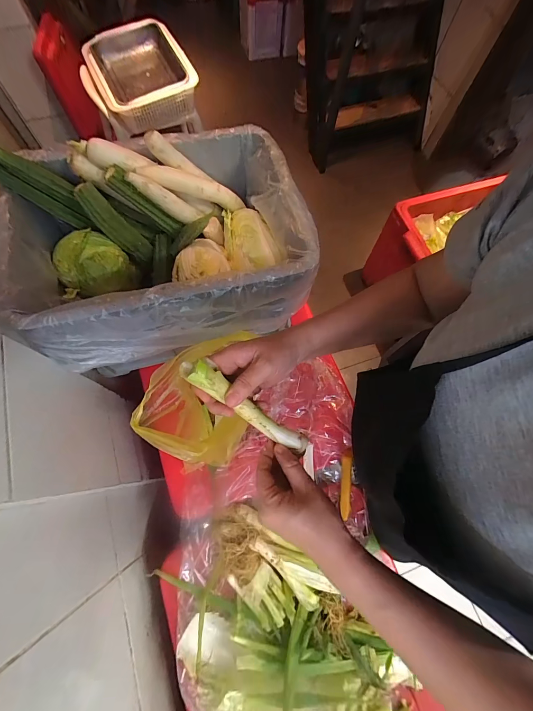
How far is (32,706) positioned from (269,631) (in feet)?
1.369

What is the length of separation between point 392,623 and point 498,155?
7.508 feet

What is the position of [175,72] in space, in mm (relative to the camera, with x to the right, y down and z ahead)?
(-428, -1336, 1416)

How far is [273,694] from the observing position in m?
0.520

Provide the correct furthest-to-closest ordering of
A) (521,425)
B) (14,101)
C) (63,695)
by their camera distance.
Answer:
(14,101)
(63,695)
(521,425)

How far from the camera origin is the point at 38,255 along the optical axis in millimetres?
557

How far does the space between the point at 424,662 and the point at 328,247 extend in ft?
6.230

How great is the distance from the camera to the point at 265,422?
1.108ft

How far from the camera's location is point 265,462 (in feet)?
1.100

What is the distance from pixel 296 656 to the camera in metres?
0.548

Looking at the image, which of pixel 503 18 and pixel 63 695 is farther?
pixel 503 18

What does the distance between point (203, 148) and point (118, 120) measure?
92.3 centimetres

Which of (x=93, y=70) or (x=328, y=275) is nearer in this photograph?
(x=93, y=70)

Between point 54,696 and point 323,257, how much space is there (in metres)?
1.993

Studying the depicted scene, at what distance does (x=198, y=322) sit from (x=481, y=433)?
470 mm

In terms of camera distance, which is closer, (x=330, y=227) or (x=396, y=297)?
(x=396, y=297)

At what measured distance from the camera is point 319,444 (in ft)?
2.299

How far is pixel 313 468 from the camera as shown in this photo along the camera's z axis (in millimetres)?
697

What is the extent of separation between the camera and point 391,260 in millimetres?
1278

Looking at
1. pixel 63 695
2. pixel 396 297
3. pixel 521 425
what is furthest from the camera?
pixel 63 695

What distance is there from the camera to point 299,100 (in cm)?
187.3

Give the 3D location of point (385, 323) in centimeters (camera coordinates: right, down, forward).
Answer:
(15.2, -4.1, 38.4)

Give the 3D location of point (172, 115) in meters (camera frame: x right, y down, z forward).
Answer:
(-0.402, -1.030, 1.286)
